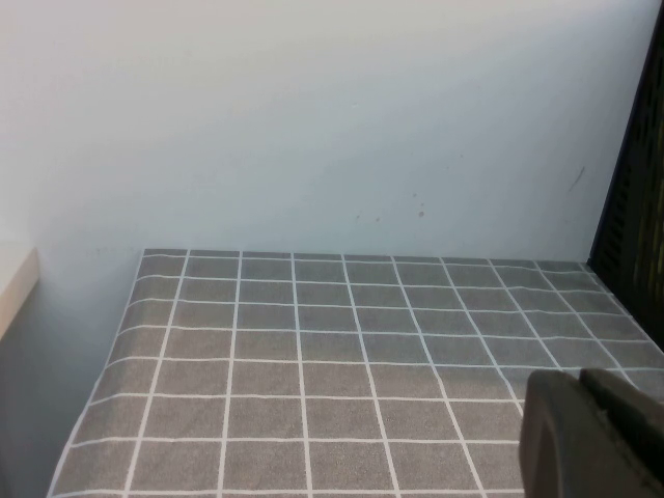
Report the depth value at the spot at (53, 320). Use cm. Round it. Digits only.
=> 58
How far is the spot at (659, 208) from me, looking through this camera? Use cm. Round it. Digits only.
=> 51
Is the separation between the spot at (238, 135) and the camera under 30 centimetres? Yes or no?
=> No
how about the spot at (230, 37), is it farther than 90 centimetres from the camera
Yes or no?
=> No
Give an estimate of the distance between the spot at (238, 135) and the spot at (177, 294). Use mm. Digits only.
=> 139
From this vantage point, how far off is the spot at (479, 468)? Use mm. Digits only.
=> 360
